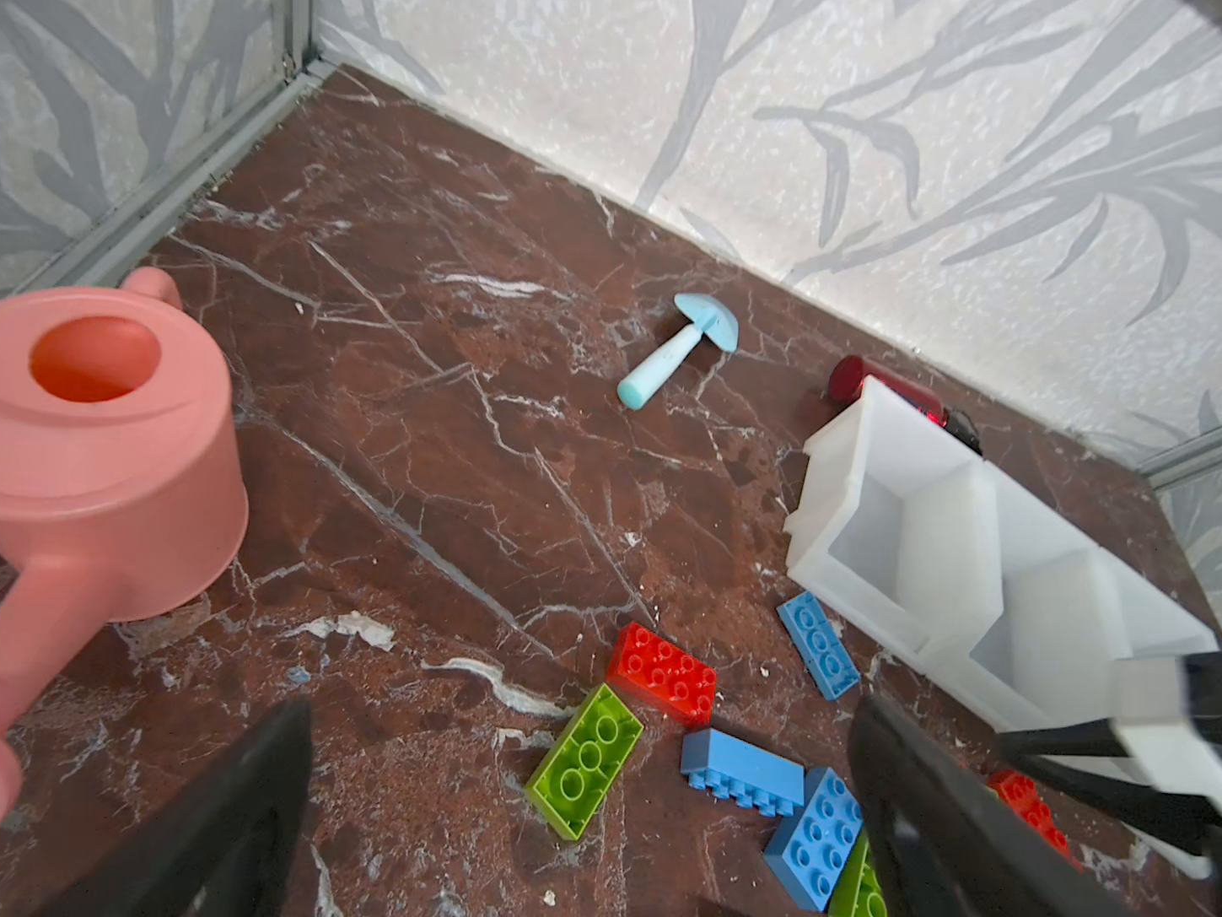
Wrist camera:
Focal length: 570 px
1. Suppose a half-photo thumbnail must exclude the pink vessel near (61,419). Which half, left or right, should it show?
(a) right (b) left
a
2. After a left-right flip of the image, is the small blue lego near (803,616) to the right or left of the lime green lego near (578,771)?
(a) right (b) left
b
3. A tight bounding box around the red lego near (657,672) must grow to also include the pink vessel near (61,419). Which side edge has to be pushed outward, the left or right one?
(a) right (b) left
b
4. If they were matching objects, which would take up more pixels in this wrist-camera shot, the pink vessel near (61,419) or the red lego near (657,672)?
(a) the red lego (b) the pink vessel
b
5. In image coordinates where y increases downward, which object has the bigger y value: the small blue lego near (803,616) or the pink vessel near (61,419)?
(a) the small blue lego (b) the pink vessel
a
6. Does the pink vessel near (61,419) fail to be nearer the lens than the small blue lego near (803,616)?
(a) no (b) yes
a
